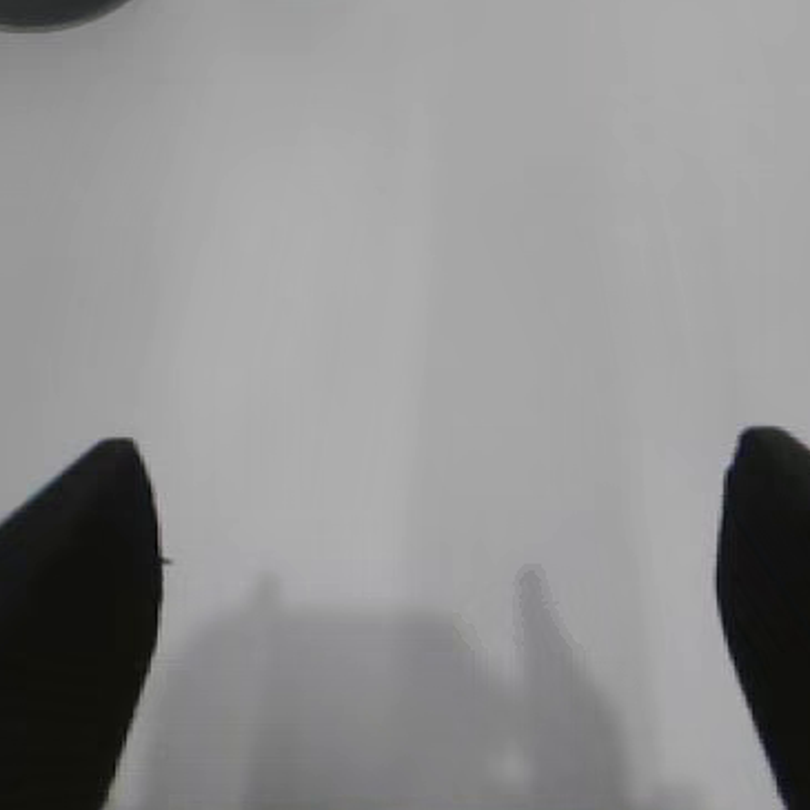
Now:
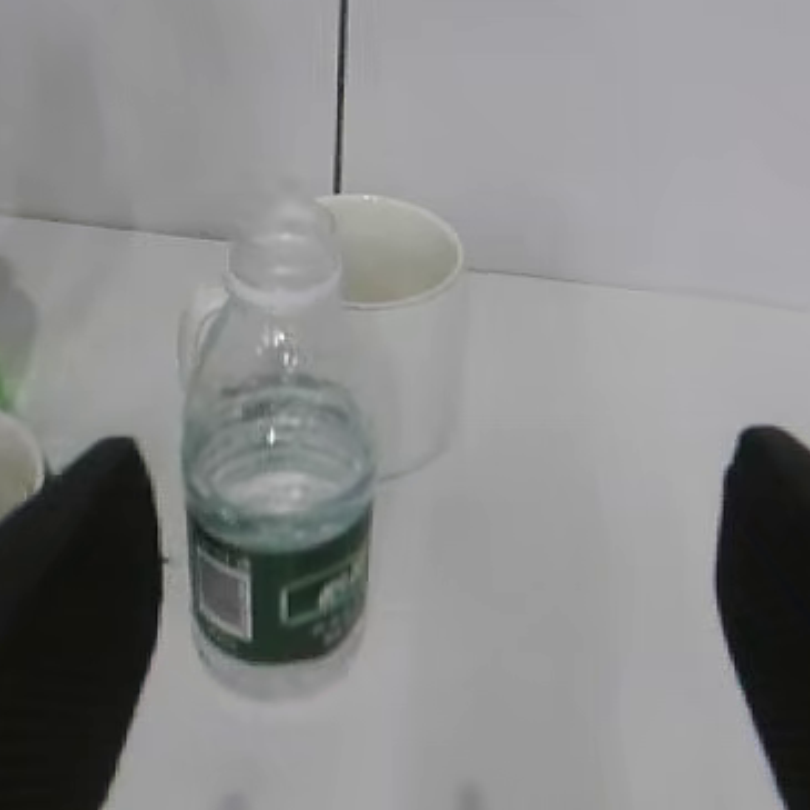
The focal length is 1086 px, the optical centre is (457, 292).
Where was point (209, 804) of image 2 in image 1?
[266, 27]
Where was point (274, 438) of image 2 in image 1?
out of view
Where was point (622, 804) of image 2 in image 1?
[587, 14]
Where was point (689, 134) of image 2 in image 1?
out of view
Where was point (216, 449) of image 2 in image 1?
out of view
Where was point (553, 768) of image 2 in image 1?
out of view
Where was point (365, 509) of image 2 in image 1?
out of view
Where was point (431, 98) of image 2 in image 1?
out of view
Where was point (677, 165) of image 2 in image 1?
out of view
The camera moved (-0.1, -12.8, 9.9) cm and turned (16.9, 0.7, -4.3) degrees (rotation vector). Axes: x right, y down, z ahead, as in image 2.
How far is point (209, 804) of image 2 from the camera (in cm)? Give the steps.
Match in image 1: (266, 27)
Lens distortion: small
With the camera's turn undone = (266, 27) rotated by (-16.9, -0.7, 4.3) degrees = (266, 338)
Parallax in y = 338 - 804 = -466 px
Pixels from centre = 338 - 292 = 46 px
Depth = (focal length * move down - pixels from centre * move ahead) / parallax = (1086 * (-12.8) - 46 * 9.9) / (-466) = (-13900.8 - 455.4) / (-466) = -14356.2 / (-466) = 30.8 cm
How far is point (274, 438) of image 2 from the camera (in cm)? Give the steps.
Match in image 1: out of view, so can't triangulate
Depth by eye ≈ 30.3 cm
